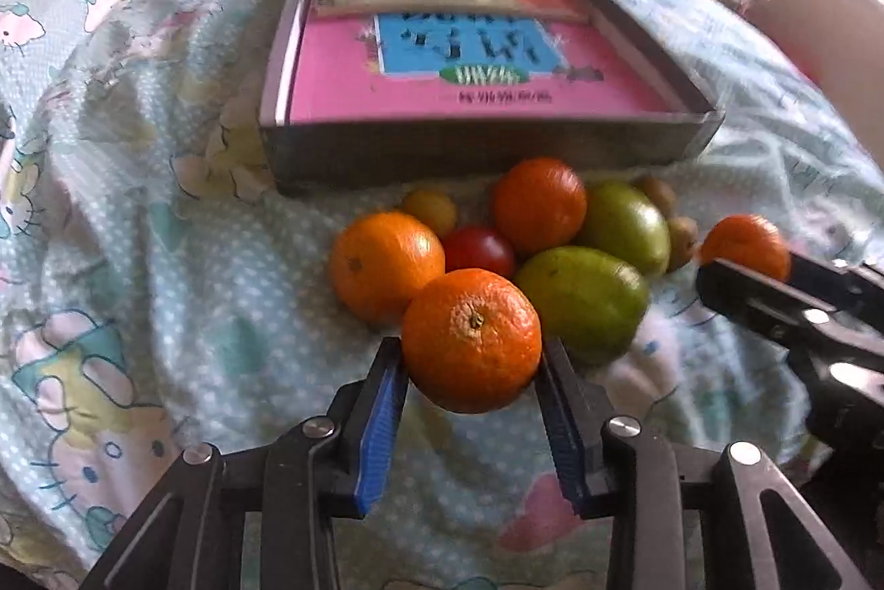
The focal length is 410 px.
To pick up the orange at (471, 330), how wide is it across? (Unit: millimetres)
Best guess: 38 mm.

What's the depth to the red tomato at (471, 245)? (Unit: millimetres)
155 mm from the camera.

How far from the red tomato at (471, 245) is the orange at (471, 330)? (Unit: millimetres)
My estimate is 56 mm.

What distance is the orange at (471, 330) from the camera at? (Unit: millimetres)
The camera is 102 mm from the orange at (471, 330).

